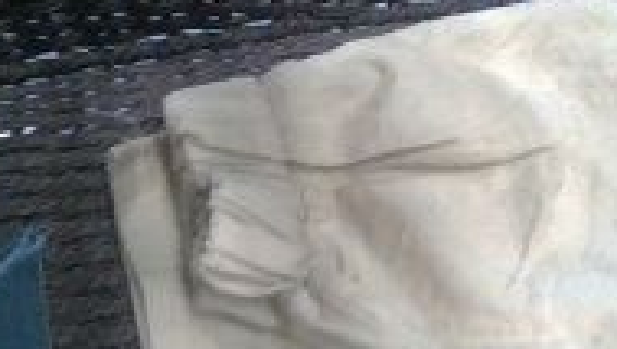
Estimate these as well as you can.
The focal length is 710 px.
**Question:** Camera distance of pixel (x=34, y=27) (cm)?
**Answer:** Approx. 30.6 cm.

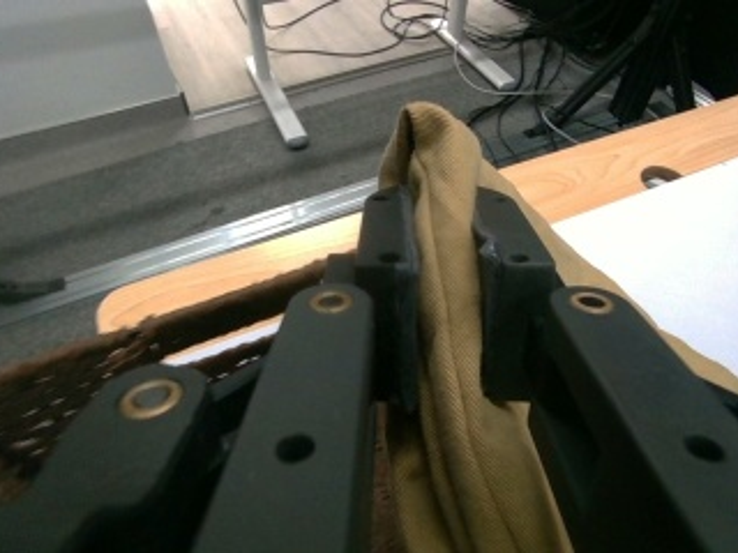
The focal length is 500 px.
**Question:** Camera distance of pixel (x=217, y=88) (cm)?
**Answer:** Approx. 170.7 cm.

